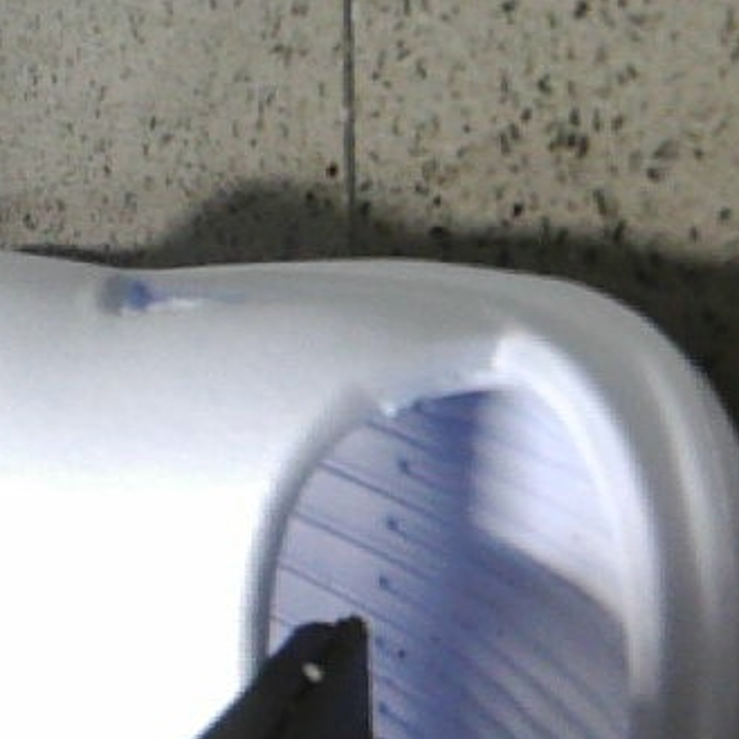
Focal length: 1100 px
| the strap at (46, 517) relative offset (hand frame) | Left by 6.2 cm, up by 0.7 cm and forward by 2.9 cm. |
